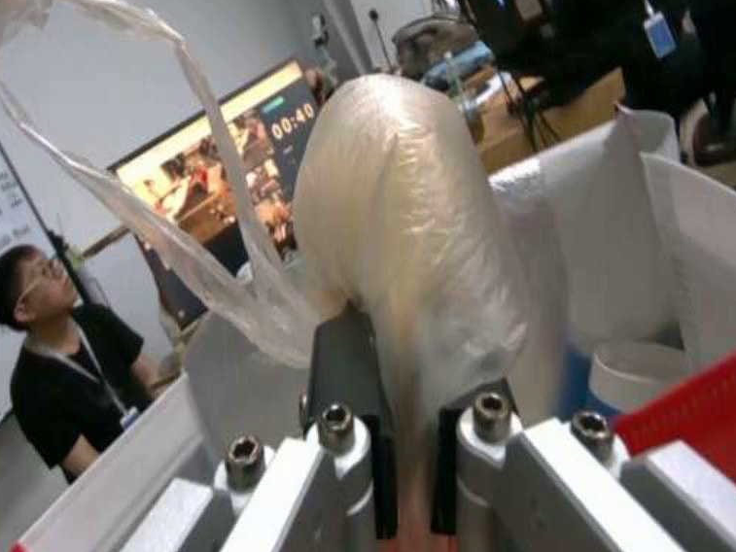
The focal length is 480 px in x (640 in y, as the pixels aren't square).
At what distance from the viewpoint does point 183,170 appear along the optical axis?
4.120 feet

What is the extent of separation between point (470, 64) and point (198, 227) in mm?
1575

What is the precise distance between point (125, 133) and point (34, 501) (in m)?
1.753

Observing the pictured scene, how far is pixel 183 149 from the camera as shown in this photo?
4.144ft

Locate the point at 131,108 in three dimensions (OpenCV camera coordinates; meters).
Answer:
(-1.619, -0.865, 3.175)

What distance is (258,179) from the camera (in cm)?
134.7

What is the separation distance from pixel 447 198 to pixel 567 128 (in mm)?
1421

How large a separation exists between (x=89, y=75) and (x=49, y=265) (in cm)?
179.9

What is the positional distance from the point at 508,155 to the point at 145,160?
3.360 ft

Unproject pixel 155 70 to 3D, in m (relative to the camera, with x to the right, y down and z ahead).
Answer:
(-1.584, -1.152, 3.453)

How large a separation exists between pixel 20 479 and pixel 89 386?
1041 mm

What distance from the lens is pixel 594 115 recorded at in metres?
1.354

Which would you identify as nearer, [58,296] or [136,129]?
[58,296]

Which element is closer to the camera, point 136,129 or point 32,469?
point 32,469

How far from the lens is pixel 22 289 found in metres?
1.472

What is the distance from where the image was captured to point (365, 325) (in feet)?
0.405

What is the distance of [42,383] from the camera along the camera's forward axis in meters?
1.557

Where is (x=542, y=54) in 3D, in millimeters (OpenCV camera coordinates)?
(518, -494, 1413)

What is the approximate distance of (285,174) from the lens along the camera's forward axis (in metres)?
1.384

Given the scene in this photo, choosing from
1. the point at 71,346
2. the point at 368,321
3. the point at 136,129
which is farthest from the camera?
the point at 136,129

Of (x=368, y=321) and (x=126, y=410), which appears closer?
(x=368, y=321)

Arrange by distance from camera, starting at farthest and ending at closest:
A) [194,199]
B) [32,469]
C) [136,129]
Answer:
[136,129] → [32,469] → [194,199]

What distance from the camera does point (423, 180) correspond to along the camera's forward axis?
11.2 cm
